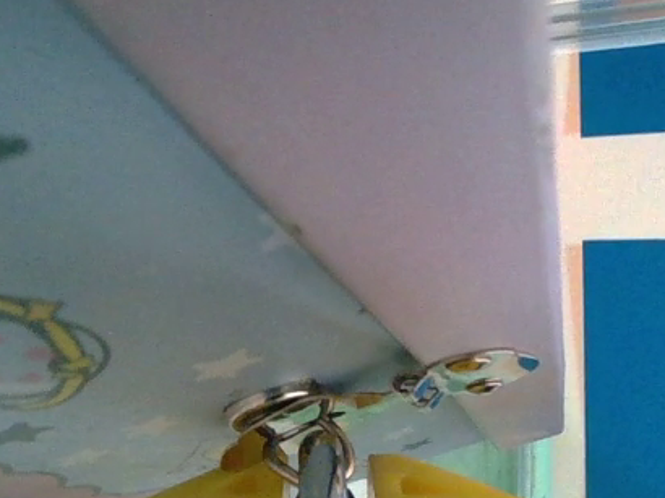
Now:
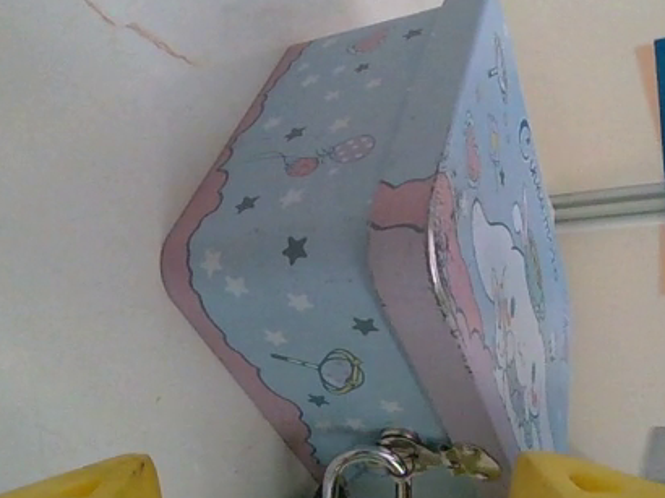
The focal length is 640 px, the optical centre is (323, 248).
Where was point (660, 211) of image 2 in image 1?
[573, 37]
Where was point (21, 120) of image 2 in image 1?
out of view
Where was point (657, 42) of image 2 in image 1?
out of view
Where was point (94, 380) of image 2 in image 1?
out of view
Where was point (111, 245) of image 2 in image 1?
out of view
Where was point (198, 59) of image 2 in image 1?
out of view
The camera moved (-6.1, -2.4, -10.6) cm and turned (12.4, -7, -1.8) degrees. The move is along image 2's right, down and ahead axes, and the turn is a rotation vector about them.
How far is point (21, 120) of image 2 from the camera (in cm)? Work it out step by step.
Same point in image 1: out of view, so can't triangulate
Depth ≈ 13.4 cm
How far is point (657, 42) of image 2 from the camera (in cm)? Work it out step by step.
Same point in image 1: out of view, so can't triangulate
Depth ≈ 57.1 cm
